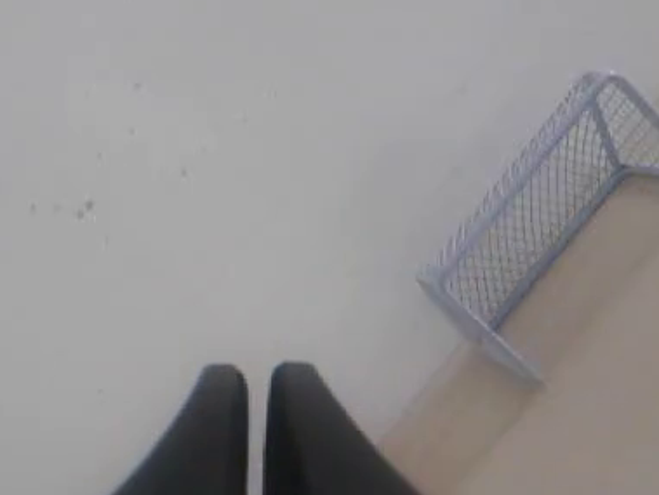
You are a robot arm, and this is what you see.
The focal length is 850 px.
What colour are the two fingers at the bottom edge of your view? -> The two fingers are black.
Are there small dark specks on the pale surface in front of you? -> Yes, there are several small dark specks on the pale surface.
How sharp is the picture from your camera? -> Soft and slightly blurry
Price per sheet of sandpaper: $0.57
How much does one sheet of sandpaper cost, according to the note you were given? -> One sheet of sandpaper costs $0.57.
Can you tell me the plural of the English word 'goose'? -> Geese
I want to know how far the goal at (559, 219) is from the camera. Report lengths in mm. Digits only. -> 720
